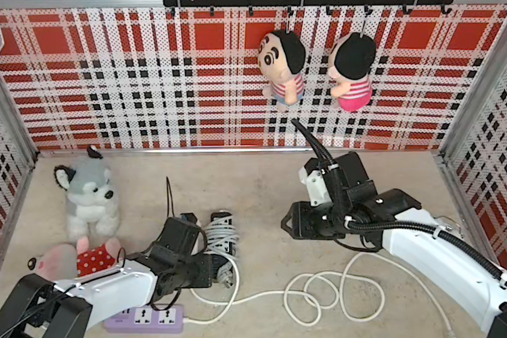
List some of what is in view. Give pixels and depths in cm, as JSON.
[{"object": "grey husky plush toy", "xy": [92, 213], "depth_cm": 99.7}, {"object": "hanging doll pink shirt", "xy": [349, 77], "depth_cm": 98.3}, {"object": "hanging doll striped shirt", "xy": [281, 54], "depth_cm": 92.8}]
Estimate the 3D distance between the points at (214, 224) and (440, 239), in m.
0.538
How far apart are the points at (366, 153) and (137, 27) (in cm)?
71.6
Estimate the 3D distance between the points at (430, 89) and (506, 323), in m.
0.835
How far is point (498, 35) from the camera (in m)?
1.005
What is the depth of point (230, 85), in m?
1.133
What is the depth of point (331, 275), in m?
0.984
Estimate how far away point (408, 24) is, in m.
0.989
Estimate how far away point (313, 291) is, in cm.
95.6
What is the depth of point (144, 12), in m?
0.964
